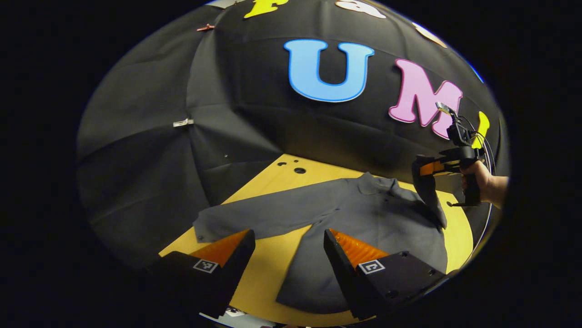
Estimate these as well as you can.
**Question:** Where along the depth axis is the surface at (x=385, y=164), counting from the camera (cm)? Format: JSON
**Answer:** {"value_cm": 55.0}

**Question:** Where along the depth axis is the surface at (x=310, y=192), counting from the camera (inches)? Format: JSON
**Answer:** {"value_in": 19.7}

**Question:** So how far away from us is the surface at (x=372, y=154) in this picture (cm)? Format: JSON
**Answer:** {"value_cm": 55.3}

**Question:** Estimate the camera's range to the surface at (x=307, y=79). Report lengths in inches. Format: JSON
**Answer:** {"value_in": 17.5}

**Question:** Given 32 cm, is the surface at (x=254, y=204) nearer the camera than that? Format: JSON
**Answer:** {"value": false}

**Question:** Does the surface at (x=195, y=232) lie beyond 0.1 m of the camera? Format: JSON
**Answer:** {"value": true}

